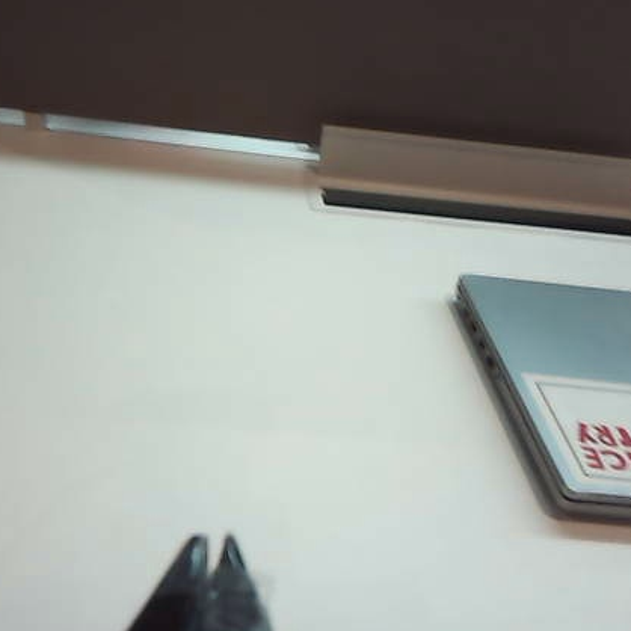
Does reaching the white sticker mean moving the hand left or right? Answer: Right.
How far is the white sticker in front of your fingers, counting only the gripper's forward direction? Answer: Around 231 mm to go.
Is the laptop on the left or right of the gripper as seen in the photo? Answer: For the laptop, it's right.
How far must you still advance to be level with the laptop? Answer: 276 mm.
